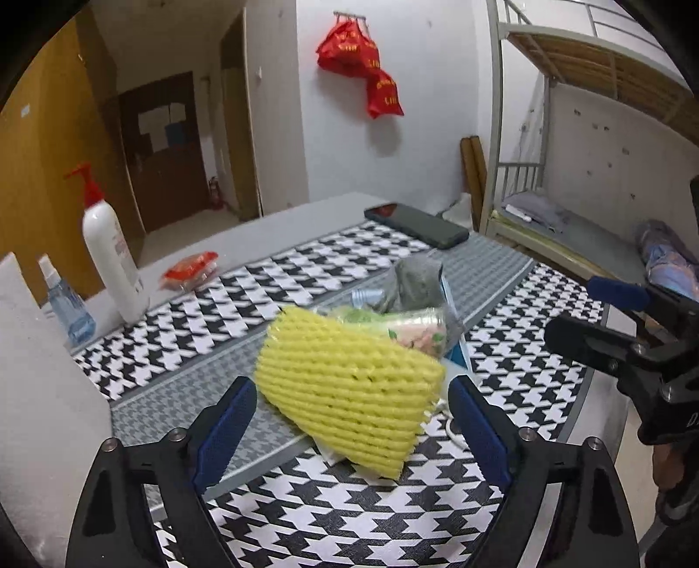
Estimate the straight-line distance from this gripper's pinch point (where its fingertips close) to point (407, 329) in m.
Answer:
0.05

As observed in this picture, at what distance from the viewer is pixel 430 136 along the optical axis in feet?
4.98

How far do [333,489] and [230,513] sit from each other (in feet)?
0.21

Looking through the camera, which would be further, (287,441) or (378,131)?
(378,131)

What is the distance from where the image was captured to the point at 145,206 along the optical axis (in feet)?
8.48

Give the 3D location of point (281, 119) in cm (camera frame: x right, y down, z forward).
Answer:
(-38.4, -100.5, 118.2)

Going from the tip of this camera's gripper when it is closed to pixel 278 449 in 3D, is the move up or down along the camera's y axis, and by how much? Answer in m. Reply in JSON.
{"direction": "down", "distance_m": 0.057}

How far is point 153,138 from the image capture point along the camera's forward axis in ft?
7.19

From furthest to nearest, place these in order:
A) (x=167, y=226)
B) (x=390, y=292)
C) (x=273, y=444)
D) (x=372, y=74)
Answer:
(x=167, y=226)
(x=372, y=74)
(x=390, y=292)
(x=273, y=444)

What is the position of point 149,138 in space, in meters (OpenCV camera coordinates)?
(-2.525, -2.064, 2.147)

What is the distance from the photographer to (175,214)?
2920 millimetres

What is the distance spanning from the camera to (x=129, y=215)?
2099 millimetres

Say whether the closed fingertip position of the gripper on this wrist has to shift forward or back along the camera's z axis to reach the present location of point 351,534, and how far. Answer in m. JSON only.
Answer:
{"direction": "back", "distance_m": 0.026}

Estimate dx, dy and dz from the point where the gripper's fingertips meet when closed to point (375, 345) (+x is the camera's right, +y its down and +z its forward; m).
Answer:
(0.012, -0.014, 0.001)

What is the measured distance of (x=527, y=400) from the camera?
16.0 cm

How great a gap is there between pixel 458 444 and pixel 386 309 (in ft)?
0.36

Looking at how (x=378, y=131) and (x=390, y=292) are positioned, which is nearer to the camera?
(x=390, y=292)

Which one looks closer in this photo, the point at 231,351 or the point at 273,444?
the point at 273,444

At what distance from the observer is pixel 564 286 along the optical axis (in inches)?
10.51

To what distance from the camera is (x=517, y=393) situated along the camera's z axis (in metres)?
0.17

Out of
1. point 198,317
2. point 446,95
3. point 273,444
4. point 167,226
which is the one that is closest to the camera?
point 273,444

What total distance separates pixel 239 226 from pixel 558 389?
503 millimetres

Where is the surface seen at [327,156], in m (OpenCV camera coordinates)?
(-0.122, -0.747, 1.216)

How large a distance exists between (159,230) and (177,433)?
12.683ft

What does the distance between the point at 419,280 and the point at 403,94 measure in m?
1.65

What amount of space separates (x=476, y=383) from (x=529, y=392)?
46 mm

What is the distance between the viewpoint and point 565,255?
0.93 m
